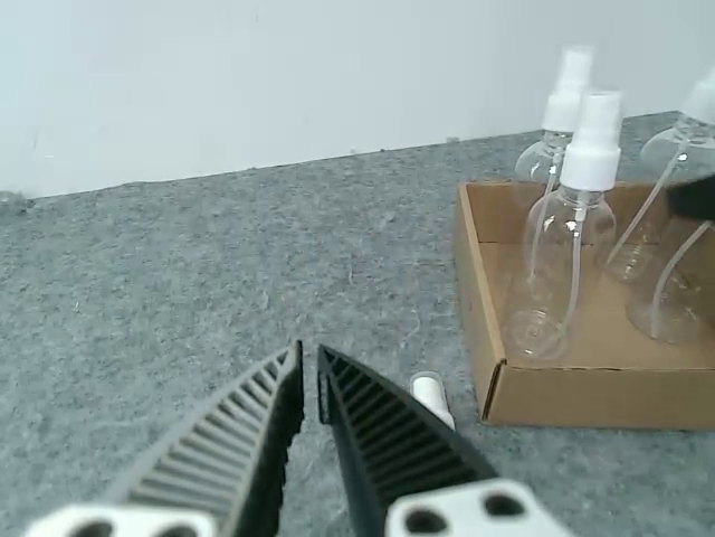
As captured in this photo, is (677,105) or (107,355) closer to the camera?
(107,355)

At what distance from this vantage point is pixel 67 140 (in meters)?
0.40

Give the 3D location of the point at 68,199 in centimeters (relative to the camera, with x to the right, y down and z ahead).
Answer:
(-23.0, -5.9, 40.3)

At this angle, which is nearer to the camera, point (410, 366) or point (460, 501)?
point (460, 501)

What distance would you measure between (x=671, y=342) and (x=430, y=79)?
10.53 inches

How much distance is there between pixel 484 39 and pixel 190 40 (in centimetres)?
22.7

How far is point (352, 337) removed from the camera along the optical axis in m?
0.28

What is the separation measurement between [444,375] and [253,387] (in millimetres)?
166

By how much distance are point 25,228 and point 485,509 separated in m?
0.41

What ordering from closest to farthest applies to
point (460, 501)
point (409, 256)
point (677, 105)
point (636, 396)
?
point (460, 501)
point (636, 396)
point (409, 256)
point (677, 105)

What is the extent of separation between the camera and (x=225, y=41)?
373 millimetres

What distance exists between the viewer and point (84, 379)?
0.27m

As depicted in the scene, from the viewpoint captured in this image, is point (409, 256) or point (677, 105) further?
point (677, 105)

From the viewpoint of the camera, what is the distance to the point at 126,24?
14.05 inches

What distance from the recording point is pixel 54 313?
30.7 centimetres

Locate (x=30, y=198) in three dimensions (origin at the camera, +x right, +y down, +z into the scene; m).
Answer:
(-0.268, -0.062, 0.416)

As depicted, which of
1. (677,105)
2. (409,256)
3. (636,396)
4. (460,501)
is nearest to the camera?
(460,501)

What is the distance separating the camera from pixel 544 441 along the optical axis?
23.1 centimetres

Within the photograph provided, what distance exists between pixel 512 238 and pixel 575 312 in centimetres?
6.5

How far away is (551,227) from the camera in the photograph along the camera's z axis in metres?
0.23

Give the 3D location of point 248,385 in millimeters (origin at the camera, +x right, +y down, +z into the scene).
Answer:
(-24, 25, 113)

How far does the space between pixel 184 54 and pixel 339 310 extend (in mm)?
232

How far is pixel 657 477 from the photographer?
8.57 inches
